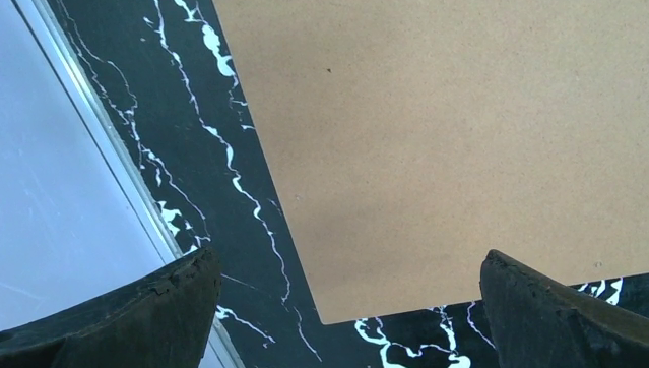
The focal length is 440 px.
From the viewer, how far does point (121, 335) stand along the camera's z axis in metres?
0.088

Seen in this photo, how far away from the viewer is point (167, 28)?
0.249 metres

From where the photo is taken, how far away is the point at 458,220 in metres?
0.269

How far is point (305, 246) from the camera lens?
289 mm

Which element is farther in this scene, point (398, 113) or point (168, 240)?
point (168, 240)

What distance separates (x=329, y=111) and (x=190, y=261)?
0.146 metres

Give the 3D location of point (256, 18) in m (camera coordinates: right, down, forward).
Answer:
(-0.035, -0.087, 0.238)

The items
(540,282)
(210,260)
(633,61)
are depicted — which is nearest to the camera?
(540,282)

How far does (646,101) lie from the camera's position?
230 millimetres

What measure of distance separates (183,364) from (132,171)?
194 mm

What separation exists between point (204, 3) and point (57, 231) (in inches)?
6.45

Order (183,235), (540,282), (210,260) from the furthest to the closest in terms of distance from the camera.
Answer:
(183,235)
(210,260)
(540,282)

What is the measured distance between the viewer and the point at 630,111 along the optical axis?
23.2cm

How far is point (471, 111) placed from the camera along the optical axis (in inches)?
9.58

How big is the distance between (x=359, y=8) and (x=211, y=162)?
4.93 inches

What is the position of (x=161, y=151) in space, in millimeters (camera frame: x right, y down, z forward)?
(-99, -19, 277)

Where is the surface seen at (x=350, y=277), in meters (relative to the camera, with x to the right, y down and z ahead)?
(0.018, 0.063, 0.294)

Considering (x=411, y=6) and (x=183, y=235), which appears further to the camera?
(x=183, y=235)

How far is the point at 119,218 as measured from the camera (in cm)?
32.6

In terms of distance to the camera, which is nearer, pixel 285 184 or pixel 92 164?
pixel 285 184

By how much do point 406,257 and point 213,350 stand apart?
17.3 cm

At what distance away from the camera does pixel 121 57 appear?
25.8 cm

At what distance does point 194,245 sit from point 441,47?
201 mm
